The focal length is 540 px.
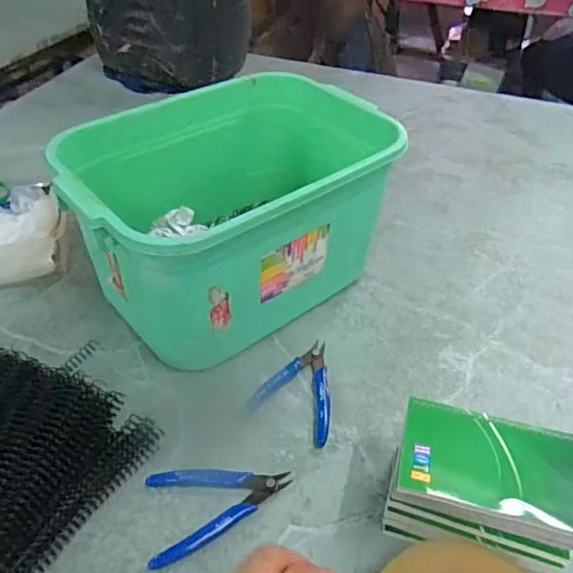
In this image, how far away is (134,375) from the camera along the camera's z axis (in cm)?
57.7

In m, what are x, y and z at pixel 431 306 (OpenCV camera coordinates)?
(0.173, 0.024, 0.651)

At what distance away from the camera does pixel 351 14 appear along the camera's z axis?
7.247 feet

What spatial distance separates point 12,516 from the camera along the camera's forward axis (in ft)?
1.396

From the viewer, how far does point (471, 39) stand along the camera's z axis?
2424 mm

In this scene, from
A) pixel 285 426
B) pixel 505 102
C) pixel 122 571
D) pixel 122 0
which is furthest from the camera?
pixel 505 102

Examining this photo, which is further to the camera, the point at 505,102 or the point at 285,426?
the point at 505,102

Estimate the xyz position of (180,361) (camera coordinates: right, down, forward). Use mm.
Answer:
(-110, 78, 569)

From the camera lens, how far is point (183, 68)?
3.598 ft

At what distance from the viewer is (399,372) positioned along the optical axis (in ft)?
1.889

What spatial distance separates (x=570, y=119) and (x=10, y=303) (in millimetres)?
1031

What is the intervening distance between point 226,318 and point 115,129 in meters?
0.256

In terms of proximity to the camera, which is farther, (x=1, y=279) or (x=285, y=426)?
(x=1, y=279)

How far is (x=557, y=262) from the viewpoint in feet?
2.398

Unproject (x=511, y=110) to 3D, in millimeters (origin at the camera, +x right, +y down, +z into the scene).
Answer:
(453, -355, 1095)

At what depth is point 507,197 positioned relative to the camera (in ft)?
2.799

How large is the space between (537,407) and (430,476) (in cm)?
21.5

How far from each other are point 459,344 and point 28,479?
1.455 feet

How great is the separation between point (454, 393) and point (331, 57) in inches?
81.61

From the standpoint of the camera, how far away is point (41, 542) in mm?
434

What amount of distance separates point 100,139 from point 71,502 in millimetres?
369

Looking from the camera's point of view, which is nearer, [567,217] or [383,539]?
[383,539]

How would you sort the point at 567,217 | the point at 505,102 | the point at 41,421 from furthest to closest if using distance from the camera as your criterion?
the point at 505,102 > the point at 567,217 > the point at 41,421
